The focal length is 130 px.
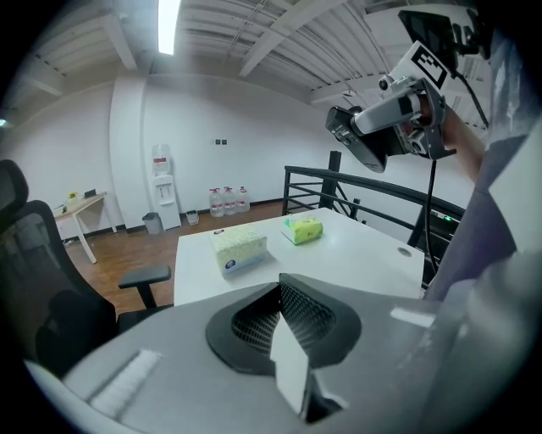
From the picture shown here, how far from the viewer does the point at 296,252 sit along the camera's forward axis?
0.39 metres

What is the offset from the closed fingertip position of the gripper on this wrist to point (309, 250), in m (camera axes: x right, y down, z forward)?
(0.108, 0.060, 0.287)

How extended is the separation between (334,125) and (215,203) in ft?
7.59

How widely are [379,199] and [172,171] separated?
4.03 m

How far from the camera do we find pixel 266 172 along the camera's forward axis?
2636mm

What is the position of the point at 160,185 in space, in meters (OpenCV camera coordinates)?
(-1.640, -0.441, 1.473)

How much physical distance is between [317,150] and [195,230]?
3.32 metres

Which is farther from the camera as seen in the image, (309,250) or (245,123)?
(245,123)

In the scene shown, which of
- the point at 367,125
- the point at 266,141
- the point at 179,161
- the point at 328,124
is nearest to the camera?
the point at 367,125

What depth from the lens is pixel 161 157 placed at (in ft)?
4.52

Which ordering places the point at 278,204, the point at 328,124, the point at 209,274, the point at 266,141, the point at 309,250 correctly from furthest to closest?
the point at 278,204 > the point at 266,141 > the point at 309,250 > the point at 209,274 > the point at 328,124

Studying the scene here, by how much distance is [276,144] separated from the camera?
2.51 meters

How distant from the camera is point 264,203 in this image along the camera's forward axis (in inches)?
114.19

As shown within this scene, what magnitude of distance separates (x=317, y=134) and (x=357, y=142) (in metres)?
3.57

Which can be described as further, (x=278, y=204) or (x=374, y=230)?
(x=278, y=204)

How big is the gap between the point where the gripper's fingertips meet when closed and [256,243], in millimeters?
208

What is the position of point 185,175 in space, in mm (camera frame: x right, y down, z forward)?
(-1513, -693, 1878)

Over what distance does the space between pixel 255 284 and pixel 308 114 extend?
11.789 feet

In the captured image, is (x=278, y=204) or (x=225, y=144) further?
(x=278, y=204)

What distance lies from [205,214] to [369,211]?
2.49 metres

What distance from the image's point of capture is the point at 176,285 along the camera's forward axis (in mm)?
233

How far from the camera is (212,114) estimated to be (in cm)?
173.9

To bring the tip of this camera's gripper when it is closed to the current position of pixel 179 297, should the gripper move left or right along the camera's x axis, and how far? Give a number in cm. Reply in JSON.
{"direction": "left", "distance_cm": 20.7}

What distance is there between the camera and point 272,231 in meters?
0.49

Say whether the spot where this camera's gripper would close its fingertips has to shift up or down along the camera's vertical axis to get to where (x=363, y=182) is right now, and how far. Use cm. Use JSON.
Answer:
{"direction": "up", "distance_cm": 29.9}

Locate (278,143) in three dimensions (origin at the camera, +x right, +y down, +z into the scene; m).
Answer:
(0.095, -1.536, 2.518)

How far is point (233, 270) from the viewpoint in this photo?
302 mm
